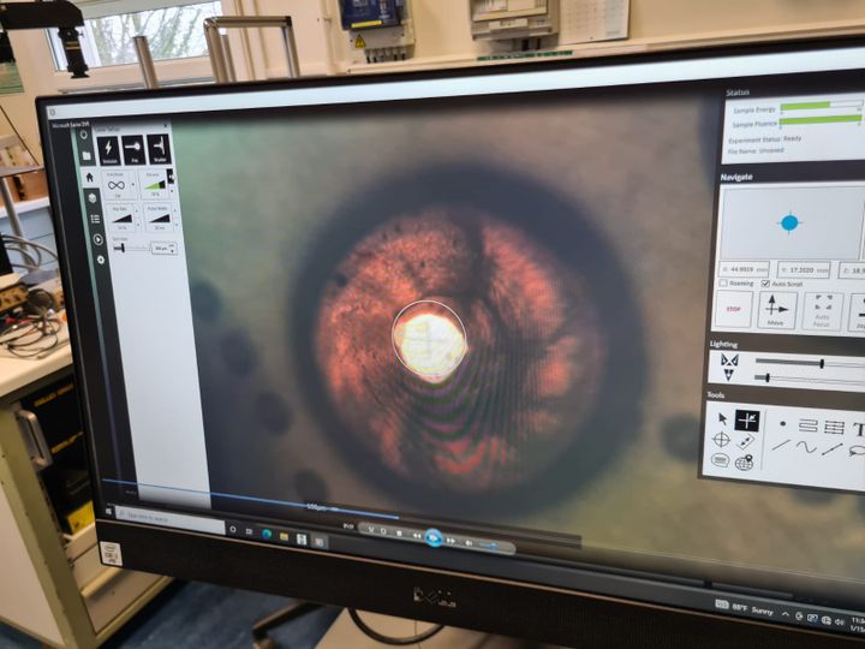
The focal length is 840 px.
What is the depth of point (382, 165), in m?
0.408
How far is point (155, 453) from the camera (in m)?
0.477
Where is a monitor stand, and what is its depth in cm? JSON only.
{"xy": [407, 627], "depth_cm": 57.4}
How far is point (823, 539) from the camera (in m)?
0.383
